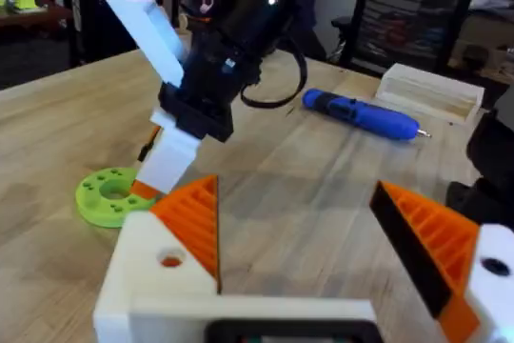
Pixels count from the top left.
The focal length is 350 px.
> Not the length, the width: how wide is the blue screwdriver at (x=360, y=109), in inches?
Best guess: 1.8 inches.
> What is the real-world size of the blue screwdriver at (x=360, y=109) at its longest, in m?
About 0.204 meters, I think.
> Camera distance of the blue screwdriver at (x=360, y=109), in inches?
Maybe 24.4 inches.
